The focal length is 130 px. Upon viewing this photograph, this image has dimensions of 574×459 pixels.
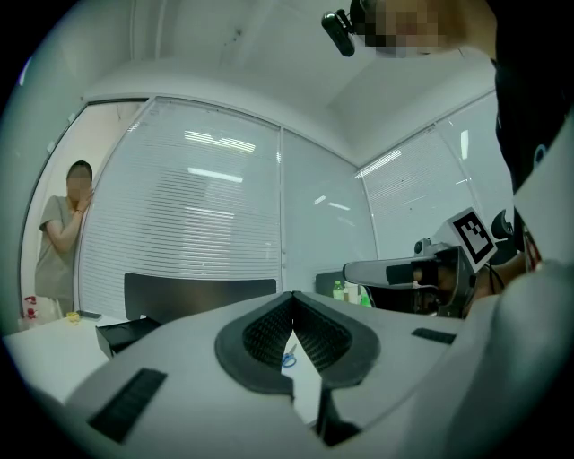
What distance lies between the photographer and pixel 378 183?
1.520 m

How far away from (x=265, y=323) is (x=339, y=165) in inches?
69.30

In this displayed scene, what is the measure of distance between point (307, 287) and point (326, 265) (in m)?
0.243

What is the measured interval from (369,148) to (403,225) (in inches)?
46.53

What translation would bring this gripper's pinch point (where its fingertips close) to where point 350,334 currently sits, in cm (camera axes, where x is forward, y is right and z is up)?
(-6.0, 2.1, 0.2)

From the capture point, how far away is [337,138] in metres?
1.691

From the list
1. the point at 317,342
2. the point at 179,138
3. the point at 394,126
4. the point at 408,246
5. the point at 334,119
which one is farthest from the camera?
the point at 334,119

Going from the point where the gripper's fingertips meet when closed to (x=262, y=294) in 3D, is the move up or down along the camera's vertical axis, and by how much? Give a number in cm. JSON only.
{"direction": "down", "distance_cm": 32.2}

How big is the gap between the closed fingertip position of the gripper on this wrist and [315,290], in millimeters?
906

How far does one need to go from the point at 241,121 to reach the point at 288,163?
58.0 cm

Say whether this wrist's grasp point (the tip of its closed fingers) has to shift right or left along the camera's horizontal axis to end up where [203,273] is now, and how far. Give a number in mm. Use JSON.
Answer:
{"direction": "left", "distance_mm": 452}

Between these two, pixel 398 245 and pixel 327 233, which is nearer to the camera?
pixel 327 233

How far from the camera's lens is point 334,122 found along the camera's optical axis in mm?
1867

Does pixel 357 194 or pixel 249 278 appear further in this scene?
pixel 357 194

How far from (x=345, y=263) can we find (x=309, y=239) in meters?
0.438

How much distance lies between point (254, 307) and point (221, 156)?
3.333ft

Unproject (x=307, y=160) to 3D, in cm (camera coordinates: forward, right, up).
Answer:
(122.2, 17.4, 63.2)

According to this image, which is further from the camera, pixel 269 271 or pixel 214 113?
pixel 214 113

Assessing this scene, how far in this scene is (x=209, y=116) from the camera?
839 millimetres

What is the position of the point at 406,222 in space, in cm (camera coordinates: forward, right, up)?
(119.3, 127.0, 4.0)

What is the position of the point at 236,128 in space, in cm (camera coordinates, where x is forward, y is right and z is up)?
(93.5, -43.6, 81.1)

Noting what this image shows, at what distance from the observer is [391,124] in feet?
4.232

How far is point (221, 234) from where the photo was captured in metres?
0.708

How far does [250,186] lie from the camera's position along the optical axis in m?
0.871

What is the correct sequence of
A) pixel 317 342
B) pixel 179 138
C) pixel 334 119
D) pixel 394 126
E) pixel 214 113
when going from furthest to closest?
1. pixel 334 119
2. pixel 394 126
3. pixel 214 113
4. pixel 179 138
5. pixel 317 342

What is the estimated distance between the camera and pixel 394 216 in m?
1.330

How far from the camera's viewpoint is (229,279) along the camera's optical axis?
668mm
